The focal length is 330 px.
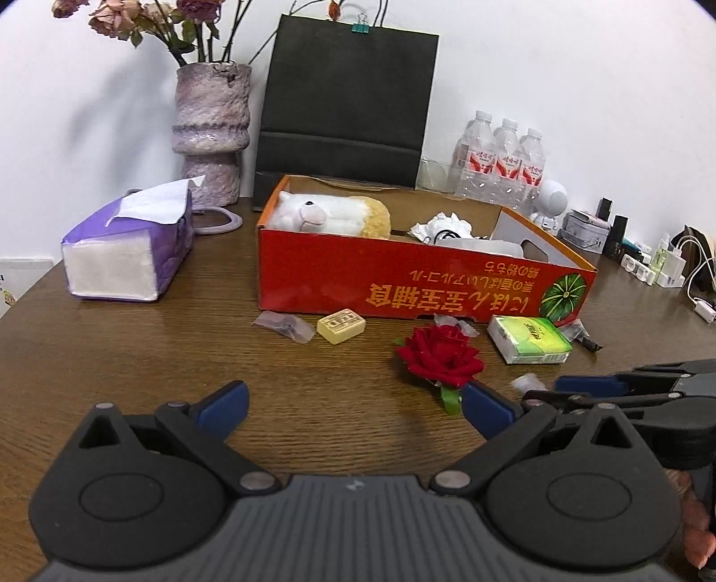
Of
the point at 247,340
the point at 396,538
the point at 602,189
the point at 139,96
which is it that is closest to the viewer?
the point at 396,538

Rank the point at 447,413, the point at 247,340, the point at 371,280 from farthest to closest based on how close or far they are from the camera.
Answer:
the point at 371,280
the point at 247,340
the point at 447,413

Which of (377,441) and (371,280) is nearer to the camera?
(377,441)

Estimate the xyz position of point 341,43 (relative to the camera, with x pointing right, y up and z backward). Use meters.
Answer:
(-0.022, 0.392, -0.397)

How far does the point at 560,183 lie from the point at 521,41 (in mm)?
344

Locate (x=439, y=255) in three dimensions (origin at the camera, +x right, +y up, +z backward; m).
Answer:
(0.064, 0.035, -0.251)

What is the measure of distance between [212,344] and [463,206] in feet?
1.29

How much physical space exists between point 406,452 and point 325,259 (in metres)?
0.14

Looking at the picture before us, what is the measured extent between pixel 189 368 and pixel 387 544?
0.639ft

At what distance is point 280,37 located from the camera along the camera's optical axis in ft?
1.23

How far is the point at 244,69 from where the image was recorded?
1.325ft

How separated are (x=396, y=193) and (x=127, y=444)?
0.44 meters

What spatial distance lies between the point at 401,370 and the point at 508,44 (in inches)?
26.70

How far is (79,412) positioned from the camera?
14.4 cm

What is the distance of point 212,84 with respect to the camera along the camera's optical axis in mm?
382

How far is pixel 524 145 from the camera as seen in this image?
1.876 feet

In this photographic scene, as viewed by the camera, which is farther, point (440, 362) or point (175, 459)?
point (440, 362)

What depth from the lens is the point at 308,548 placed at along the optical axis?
0.04 metres

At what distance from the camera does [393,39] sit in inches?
15.53

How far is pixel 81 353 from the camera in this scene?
185 millimetres

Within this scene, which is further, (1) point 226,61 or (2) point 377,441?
(1) point 226,61

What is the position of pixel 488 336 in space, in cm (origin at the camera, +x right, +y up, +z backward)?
(11.7, -3.1, -27.9)

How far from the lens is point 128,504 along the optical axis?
43mm
